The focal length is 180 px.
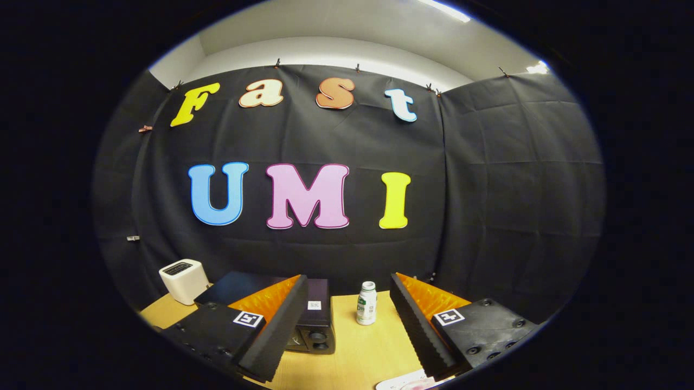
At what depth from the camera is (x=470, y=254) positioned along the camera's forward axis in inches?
31.66

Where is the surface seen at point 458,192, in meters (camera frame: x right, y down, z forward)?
(0.632, -0.065, 0.924)

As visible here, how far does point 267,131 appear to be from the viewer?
0.70m

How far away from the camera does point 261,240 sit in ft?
2.28

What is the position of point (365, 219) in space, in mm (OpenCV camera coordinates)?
(63, 94, 823)

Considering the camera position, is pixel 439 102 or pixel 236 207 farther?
pixel 439 102

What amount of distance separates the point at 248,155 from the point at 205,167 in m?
0.24

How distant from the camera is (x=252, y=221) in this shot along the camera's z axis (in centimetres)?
68.6

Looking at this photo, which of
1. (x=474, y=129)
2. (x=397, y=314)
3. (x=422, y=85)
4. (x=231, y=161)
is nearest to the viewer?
(x=397, y=314)

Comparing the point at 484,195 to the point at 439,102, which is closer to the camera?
the point at 484,195

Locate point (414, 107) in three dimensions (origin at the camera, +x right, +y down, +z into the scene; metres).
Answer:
(0.398, -0.693, 0.933)

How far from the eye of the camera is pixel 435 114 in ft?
3.22

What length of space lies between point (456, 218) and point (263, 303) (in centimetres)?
106.1

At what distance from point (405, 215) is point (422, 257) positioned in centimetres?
31.1

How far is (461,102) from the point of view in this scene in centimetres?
85.0

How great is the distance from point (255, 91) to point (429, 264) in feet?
4.94

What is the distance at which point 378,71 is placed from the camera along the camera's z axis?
2.967 ft

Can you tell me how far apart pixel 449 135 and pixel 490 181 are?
1.472 feet

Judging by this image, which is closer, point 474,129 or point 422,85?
point 474,129

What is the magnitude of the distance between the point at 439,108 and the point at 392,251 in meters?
1.16

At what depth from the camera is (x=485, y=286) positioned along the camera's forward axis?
660 mm

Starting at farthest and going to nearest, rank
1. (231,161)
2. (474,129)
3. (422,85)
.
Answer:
(422,85) > (474,129) > (231,161)

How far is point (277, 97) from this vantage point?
70.2cm
